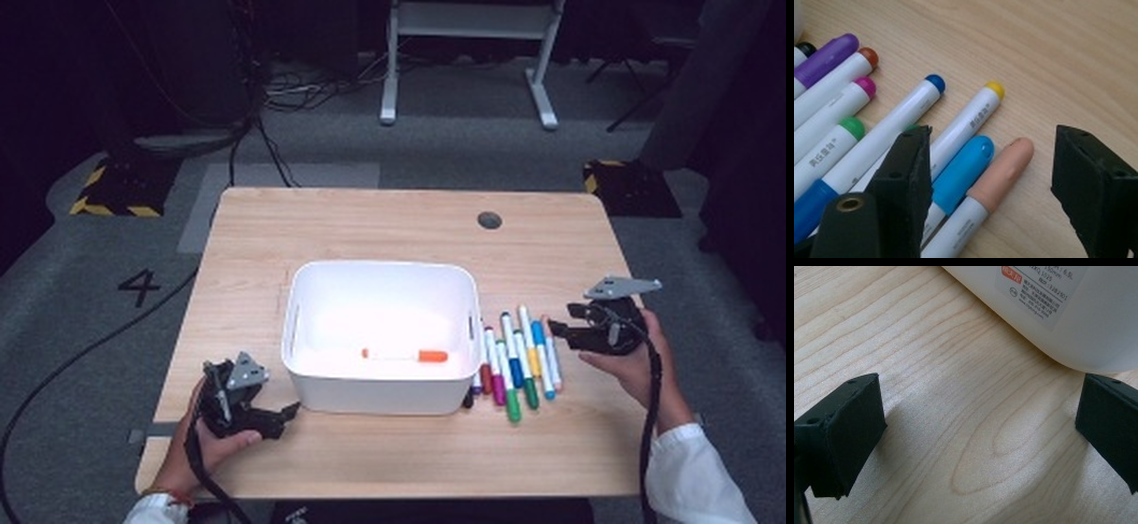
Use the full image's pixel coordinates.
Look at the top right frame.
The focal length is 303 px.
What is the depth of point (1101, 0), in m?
0.25
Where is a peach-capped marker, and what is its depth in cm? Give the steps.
Location: (1000, 168)
Edge pixels: (954, 212), (976, 229)
Span in pixels = sqrt((976 - 954)^2 + (229 - 212)^2) = 28 px
Physical span: about 1.4 cm
Distance from the camera = focal length * physical span / span in pixels = 303 * 1.4 / 28 = 15.2 cm
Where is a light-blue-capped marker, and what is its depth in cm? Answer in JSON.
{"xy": [965, 170], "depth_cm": 15.9}
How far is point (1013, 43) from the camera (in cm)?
22.1
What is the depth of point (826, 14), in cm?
22.4
